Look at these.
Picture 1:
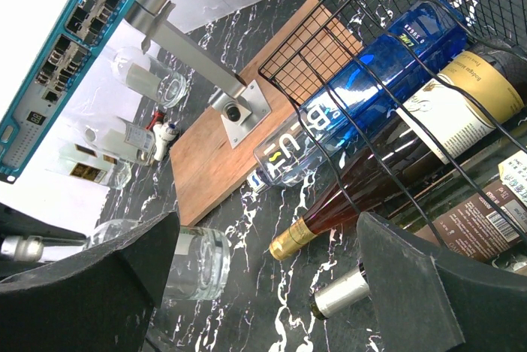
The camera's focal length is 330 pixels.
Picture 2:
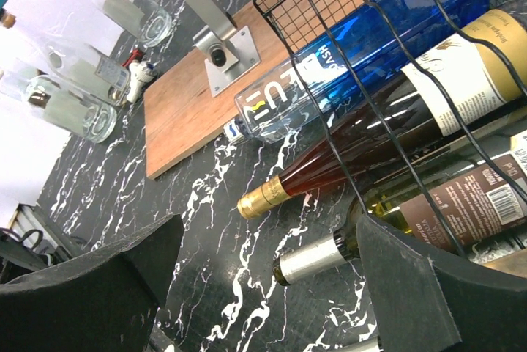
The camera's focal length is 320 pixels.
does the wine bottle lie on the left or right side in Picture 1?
right
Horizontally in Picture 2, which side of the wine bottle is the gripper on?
left
